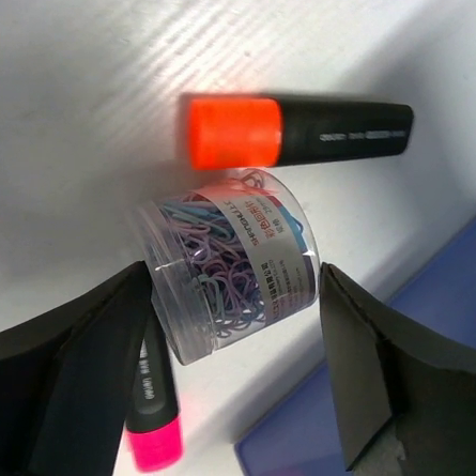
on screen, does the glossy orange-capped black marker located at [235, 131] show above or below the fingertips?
above
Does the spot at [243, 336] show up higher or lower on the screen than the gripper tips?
lower
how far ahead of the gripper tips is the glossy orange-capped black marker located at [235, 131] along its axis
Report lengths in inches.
1.7 inches
